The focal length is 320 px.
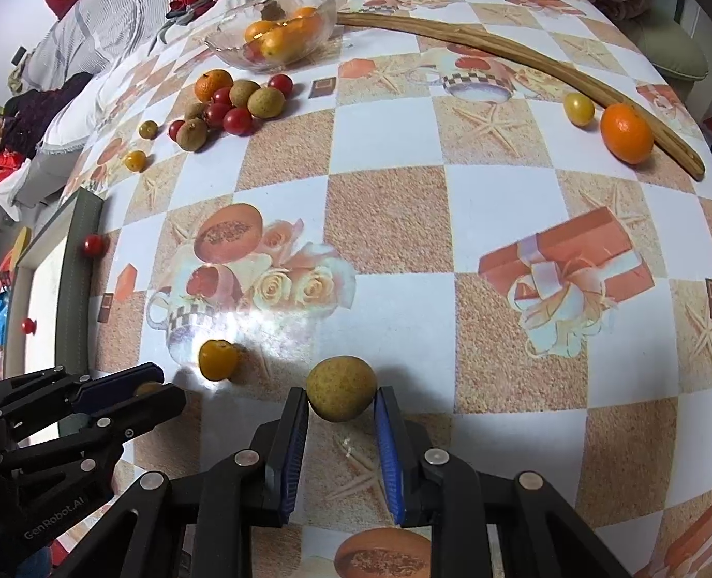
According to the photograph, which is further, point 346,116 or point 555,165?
point 346,116

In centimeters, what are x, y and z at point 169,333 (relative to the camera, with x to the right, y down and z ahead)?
(-11.8, 2.6, 17.5)

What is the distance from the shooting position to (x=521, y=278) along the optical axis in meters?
0.135

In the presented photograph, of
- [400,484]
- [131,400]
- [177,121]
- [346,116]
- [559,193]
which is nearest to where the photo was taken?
[400,484]

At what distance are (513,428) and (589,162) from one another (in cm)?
15.8

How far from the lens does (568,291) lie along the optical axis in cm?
12.7

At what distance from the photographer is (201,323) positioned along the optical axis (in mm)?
170

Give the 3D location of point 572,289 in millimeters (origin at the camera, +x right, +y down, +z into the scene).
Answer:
(104, -2, 127)

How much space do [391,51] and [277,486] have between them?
28.6 centimetres

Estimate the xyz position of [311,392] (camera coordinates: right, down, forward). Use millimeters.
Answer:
(-16, 38, 113)

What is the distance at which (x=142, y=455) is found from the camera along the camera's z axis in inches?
6.10

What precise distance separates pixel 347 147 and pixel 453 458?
0.569 ft

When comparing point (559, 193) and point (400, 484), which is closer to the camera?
point (400, 484)

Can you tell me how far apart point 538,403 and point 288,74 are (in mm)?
295

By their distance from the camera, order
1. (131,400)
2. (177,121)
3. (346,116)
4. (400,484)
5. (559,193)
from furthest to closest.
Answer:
(177,121)
(346,116)
(559,193)
(131,400)
(400,484)

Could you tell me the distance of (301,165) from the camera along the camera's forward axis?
18.6cm

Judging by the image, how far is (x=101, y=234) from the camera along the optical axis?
0.235m

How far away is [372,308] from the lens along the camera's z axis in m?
0.148

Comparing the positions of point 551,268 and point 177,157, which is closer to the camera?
point 551,268

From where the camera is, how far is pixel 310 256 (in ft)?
0.540

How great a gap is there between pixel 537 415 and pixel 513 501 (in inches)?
2.82

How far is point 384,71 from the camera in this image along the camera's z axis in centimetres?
20.0

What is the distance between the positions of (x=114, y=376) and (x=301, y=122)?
0.201 metres
